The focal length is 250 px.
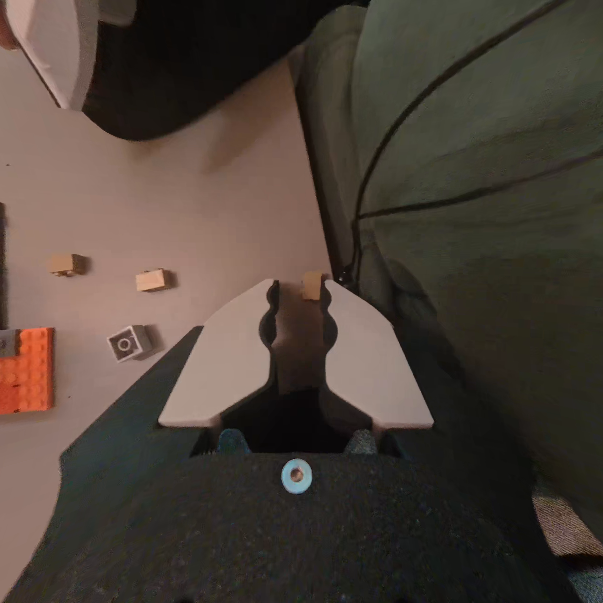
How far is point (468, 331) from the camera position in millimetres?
82

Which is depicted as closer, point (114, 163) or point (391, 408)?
point (391, 408)

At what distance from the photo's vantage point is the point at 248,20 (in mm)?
139

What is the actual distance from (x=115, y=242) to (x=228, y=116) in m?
0.104

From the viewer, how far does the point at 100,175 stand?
0.158 m

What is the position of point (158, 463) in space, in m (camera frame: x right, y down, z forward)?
(-0.030, 0.034, 0.054)

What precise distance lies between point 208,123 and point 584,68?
0.168 metres

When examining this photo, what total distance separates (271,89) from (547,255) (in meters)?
0.171

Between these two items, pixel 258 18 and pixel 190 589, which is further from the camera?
pixel 258 18

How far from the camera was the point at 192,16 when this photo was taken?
0.455 ft

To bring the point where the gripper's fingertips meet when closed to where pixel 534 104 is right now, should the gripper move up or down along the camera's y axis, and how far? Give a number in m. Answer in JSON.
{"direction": "up", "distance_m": 0.037}

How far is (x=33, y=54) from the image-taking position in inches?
3.43

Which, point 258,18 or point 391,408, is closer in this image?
point 391,408

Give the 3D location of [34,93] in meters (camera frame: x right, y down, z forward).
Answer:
(-0.172, -0.134, 0.163)

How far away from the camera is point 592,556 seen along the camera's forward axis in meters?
0.184

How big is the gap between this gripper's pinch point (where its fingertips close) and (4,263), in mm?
185

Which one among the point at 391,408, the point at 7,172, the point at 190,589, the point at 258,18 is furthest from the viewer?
the point at 7,172

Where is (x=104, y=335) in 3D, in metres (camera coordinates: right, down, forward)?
(-0.119, 0.021, 0.153)

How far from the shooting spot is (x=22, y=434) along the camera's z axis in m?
0.151

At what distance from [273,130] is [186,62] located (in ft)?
0.182

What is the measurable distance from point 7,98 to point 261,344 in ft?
0.795

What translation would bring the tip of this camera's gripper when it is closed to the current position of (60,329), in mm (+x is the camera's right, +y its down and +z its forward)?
(-145, 26, 10)

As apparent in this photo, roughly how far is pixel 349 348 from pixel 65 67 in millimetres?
143

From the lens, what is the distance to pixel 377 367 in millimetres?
78

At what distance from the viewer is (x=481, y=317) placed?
7.7 cm

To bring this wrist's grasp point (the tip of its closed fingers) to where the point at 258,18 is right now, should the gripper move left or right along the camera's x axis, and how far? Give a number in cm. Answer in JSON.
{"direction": "left", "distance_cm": 2.2}

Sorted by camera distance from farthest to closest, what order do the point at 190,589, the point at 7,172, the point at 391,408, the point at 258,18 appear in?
the point at 7,172
the point at 258,18
the point at 391,408
the point at 190,589
